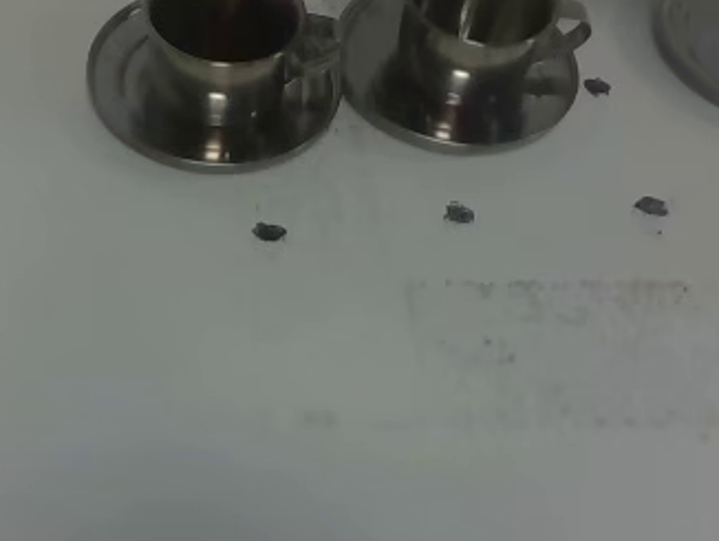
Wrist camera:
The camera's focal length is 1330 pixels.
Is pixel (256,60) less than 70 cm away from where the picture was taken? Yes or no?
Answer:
Yes
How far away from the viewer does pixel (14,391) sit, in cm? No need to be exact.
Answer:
I'd estimate 37 cm.
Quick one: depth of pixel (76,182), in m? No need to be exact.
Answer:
I'd estimate 0.43 m.
